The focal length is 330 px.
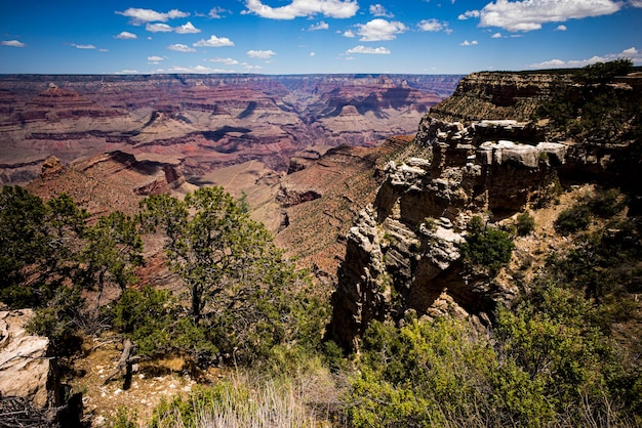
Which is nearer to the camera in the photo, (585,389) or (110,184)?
(585,389)

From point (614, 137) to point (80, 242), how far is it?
29.6 meters

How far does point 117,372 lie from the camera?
44.3 ft

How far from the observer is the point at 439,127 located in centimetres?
5606

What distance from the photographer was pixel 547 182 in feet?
57.4

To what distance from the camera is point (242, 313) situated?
1591 centimetres

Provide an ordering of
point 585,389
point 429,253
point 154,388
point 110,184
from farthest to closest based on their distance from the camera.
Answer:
point 110,184 > point 429,253 > point 154,388 > point 585,389

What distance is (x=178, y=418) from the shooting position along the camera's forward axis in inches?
320

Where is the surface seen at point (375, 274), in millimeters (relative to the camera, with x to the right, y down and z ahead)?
(3240, 3604, 19359)

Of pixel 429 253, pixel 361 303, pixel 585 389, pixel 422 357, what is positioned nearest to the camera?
pixel 585 389

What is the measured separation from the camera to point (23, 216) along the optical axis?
15.8 metres

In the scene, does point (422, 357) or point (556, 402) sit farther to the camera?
point (422, 357)

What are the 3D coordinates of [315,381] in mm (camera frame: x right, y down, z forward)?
(-236, 7014, 13711)

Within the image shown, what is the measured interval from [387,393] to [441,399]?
160cm

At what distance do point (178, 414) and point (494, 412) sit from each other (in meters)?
8.04

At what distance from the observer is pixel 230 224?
16203 mm

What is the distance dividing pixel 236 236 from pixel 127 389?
740 centimetres

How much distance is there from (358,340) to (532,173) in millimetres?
13634

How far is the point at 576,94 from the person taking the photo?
27.4m

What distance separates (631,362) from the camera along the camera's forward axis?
391 inches

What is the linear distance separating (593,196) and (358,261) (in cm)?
1293

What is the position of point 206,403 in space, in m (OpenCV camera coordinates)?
(-3.21, 5.34, 9.20)
